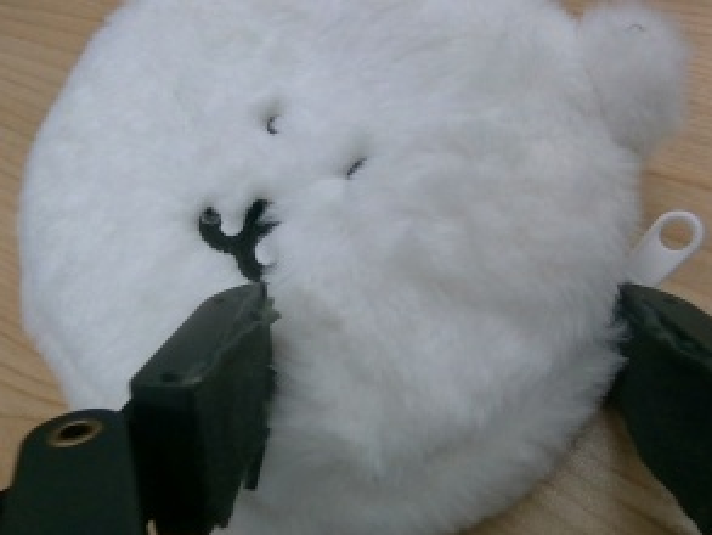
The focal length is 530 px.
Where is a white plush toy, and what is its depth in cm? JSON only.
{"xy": [346, 244], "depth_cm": 8.4}
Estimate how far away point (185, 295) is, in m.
0.090
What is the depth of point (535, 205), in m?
0.084
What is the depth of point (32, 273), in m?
0.101
